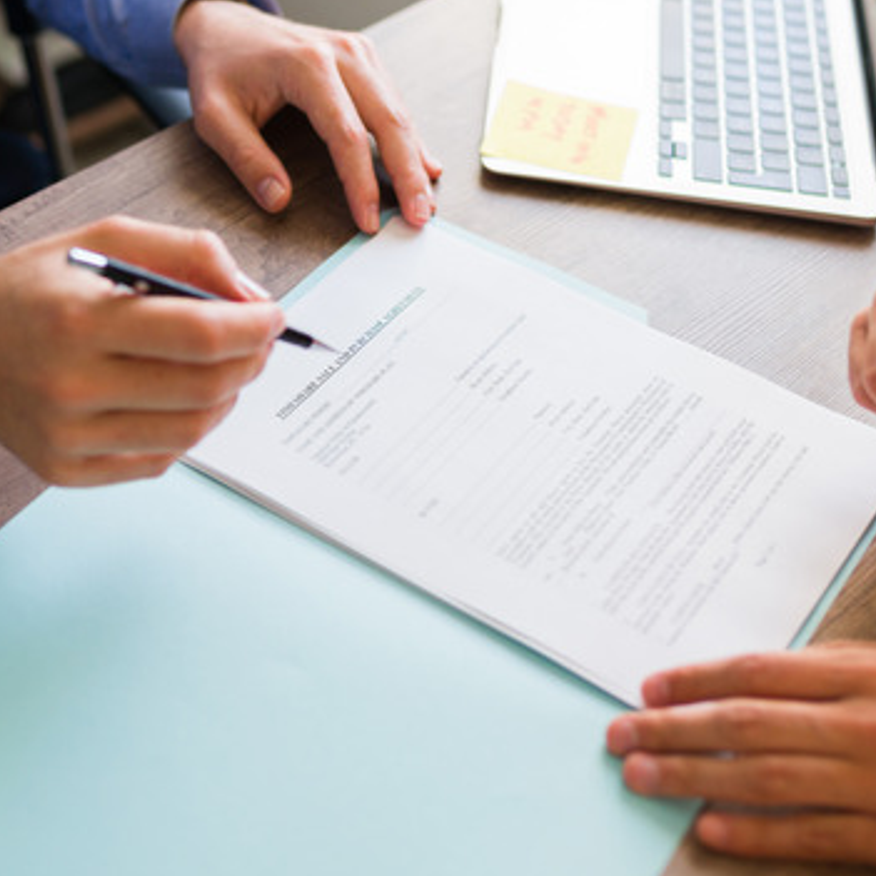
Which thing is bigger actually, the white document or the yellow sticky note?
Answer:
the white document
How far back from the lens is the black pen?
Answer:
approx. 67.5 centimetres
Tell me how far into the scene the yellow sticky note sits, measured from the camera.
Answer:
approx. 93.8 centimetres
